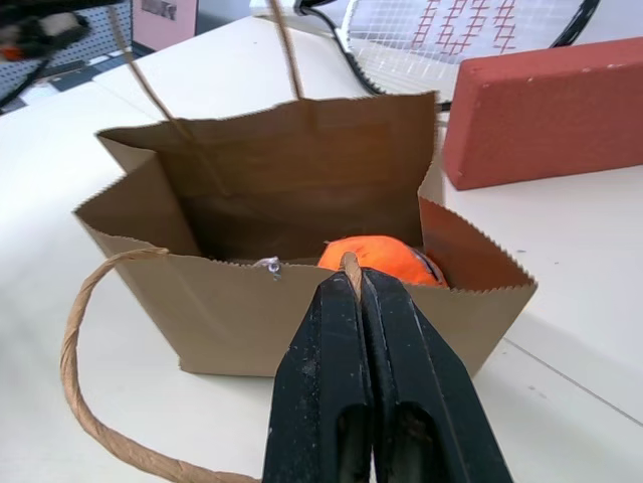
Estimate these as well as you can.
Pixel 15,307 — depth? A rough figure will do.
33 cm.
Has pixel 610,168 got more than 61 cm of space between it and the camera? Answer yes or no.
No.
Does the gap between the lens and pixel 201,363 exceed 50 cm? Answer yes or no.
No.
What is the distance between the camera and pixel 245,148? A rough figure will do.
26 cm.
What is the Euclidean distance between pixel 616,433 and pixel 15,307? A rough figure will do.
45 cm.
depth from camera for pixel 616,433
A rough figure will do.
24 cm.
